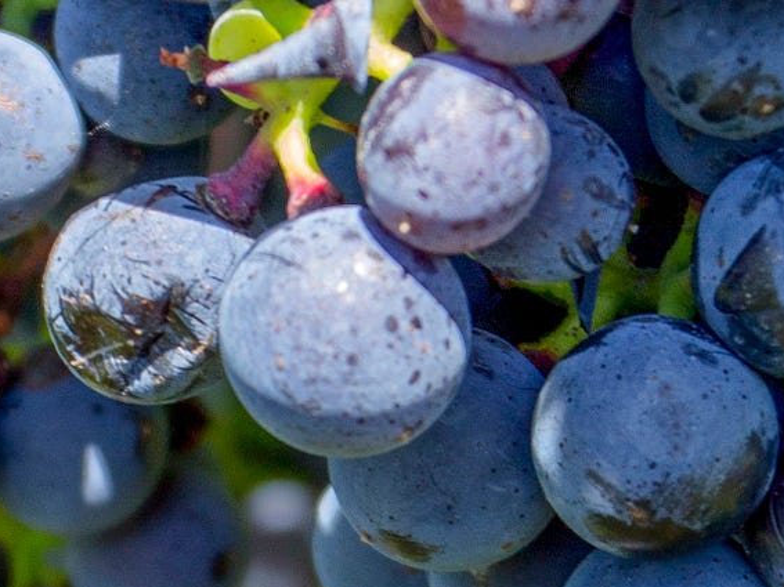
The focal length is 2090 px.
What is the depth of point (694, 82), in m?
0.124
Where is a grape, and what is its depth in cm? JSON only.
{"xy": [342, 334], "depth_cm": 11.4}
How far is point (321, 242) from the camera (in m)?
0.115
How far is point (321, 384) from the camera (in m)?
0.114
